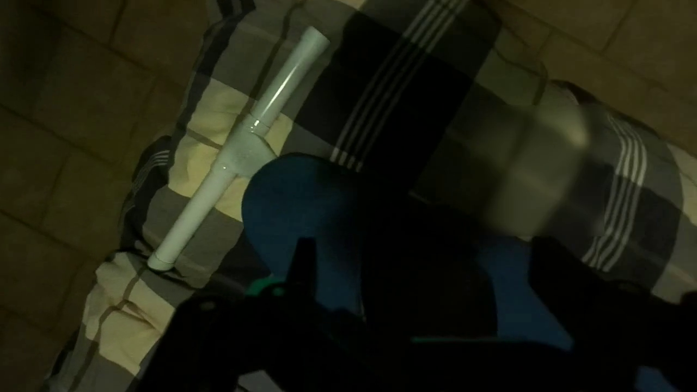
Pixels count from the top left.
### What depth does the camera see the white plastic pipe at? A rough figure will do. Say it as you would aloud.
Eighteen inches

